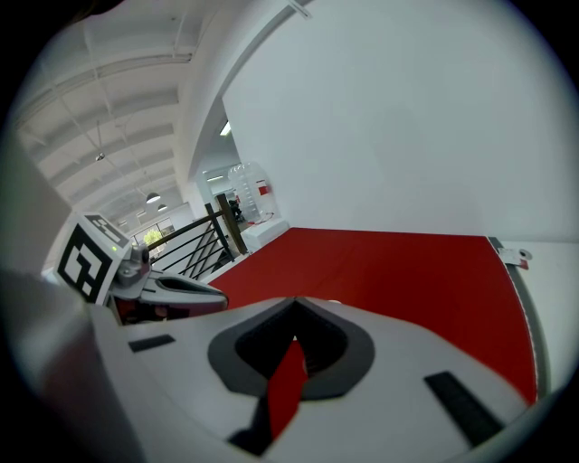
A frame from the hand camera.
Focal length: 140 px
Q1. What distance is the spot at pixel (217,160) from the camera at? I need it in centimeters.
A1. 438.2 cm, roughly.

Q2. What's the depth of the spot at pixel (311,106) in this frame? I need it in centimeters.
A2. About 56.6 cm.

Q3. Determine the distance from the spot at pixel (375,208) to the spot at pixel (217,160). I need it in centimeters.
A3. About 548.0 cm, straight-line.

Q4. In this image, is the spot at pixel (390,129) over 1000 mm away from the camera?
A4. no

